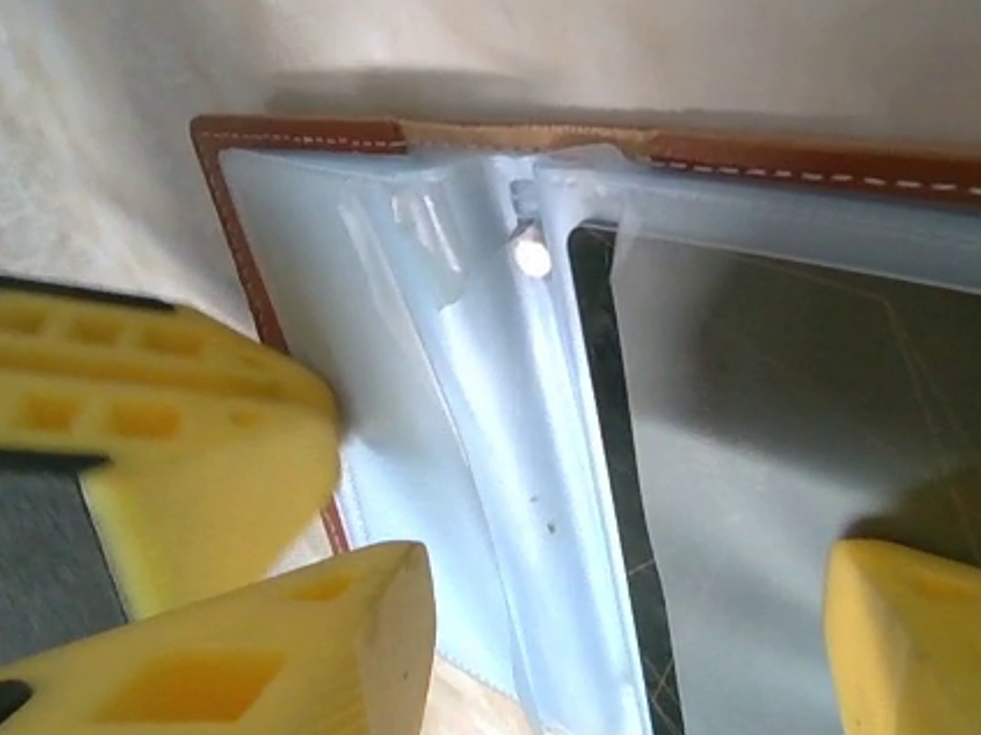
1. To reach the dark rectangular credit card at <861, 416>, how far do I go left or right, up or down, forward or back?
Right: 0.8 inches, up: 0.8 inches, forward: 0.0 inches.
